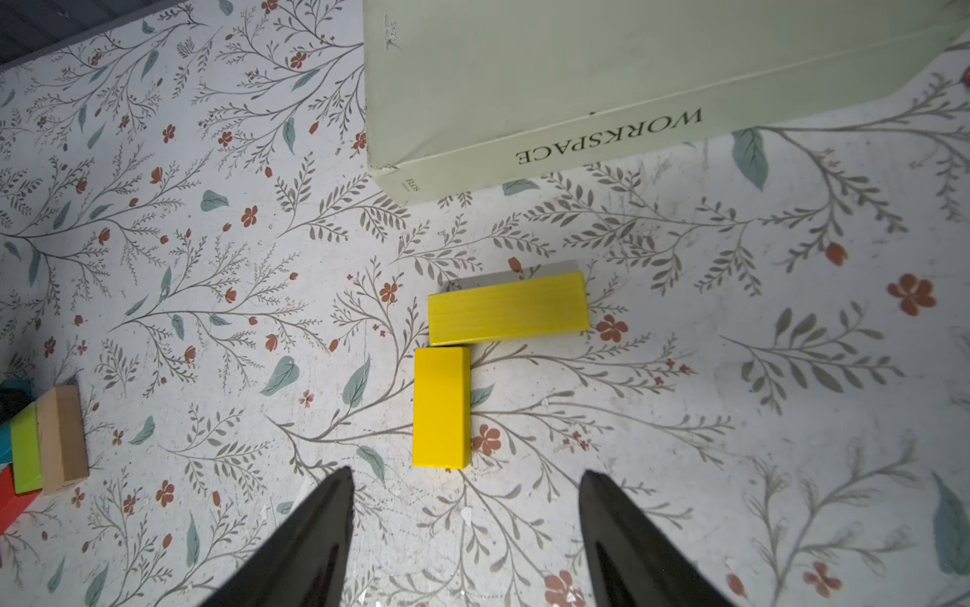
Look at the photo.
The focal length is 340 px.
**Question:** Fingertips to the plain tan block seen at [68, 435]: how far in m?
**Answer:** 0.372

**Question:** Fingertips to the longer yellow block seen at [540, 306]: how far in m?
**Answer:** 0.108

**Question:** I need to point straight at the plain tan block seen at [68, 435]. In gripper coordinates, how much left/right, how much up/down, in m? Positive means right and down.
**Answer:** -0.324, 0.126

